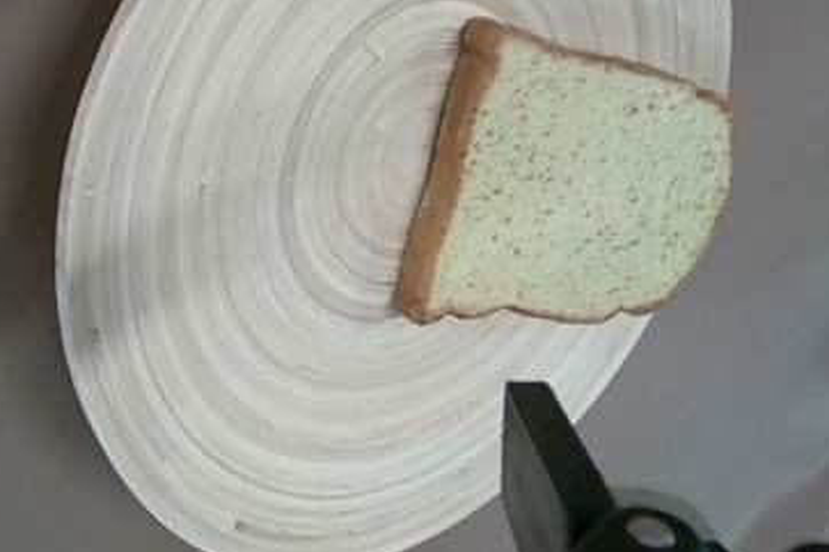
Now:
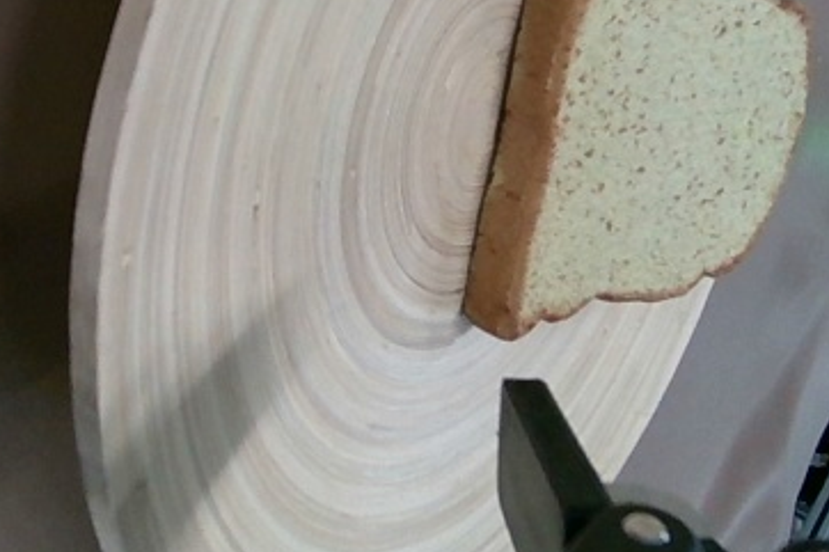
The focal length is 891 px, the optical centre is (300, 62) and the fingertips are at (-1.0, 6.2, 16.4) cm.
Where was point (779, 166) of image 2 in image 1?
[703, 230]
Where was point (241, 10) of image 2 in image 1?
[185, 60]
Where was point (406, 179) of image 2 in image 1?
[339, 190]
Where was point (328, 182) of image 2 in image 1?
[267, 180]
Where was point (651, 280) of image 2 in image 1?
[562, 304]
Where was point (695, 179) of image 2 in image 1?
[606, 228]
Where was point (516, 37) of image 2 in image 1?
[446, 98]
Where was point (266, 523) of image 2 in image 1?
[196, 400]
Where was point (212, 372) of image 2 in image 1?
[157, 279]
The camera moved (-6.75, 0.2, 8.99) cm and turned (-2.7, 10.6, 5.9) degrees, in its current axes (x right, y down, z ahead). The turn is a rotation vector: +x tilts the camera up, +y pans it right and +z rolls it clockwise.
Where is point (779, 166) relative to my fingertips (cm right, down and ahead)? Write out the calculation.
In image 1: (703, 230)
Lens distortion: small
With the camera's turn undone = (703, 230) rotated by (2.7, -10.6, -5.9) degrees = (528, 147)
Shift in x = 528 − 779 = -251 px
Pixels from centre = 528 − 300 = 228 px
Depth = (focal length × move right − pixels from centre × move ahead) ÷ shift = (891 × (-6.75) − 228 × 8.99) ÷ (-251) = (-6014.25 − 2049.72) ÷ (-251) = -8063.97 ÷ (-251) = 32.1 cm
Right of the camera ≈ 17.5 cm
Down from the camera ≈ 3.8 cm
Offset = (right, down, depth) − fingertips = (17.5, 3.8, 32.1) − (-1.0, 6.2, 16.4) = (18.5, -2.4, 15.7) cm
Between the fingers? no
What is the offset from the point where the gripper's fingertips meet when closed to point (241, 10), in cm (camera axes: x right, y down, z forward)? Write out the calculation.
In image 1: (185, 60)
Lens distortion: small
With the camera's turn undone = (185, 60) rotated by (2.7, -10.6, -5.9) degrees = (10, 38)
Shift in x = 10 − 241 = -231 px
Pixels from centre = 10 − 300 = -290 px
Depth = (focal length × move right − pixels from centre × move ahead) ÷ shift = (891 × (-6.75) − (-290) × 8.99) ÷ (-231) = (-6014.25 − (-2607.1)) ÷ (-231) = -3407.15 ÷ (-231) = 14.7 cm
Right of the camera = (x − centre x) × depth ÷ focal length = (241 − 300) × 14.7 ÷ 891 = -1.0 cm
Down from the camera = (y − centre y) × depth ÷ focal length = (10 − 62) × 14.7 ÷ 891 = -0.9 cm
Offset = (right, down, depth) − fingertips = (-1.0, -0.9, 14.7) − (-1.0, 6.2, 16.4) = (0.0, -7.1, -1.7) cm
Between the fingers? no
